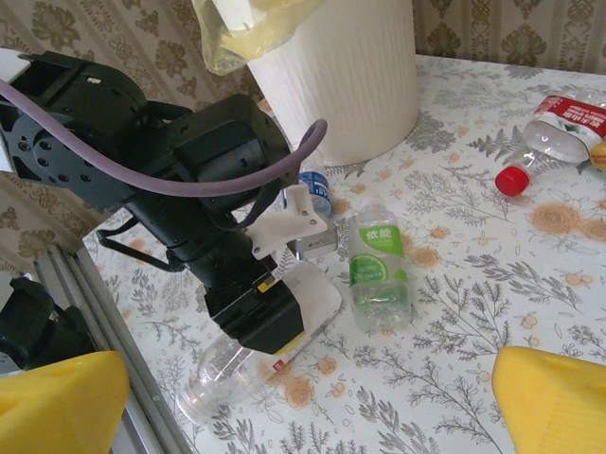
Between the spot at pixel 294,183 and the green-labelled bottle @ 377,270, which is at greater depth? The green-labelled bottle @ 377,270.
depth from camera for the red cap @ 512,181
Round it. 40 centimetres.
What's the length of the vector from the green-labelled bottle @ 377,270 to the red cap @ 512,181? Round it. 19 centimetres.
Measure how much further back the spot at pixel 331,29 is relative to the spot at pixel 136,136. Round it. 17 centimetres.
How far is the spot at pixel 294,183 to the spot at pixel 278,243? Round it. 7 centimetres.
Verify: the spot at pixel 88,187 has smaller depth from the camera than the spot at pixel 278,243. Yes.
